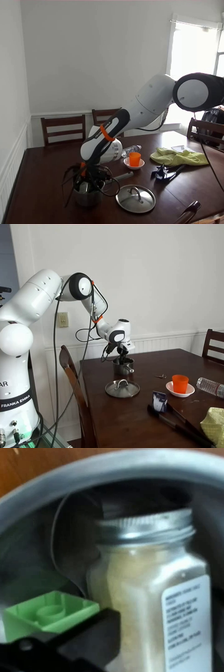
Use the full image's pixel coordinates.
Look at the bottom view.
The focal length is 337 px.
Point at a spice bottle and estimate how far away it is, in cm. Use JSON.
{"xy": [147, 572], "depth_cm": 14.1}
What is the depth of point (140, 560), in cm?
14.3
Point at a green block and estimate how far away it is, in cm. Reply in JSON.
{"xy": [50, 613], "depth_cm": 14.9}
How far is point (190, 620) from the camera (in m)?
0.149
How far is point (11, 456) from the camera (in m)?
0.158
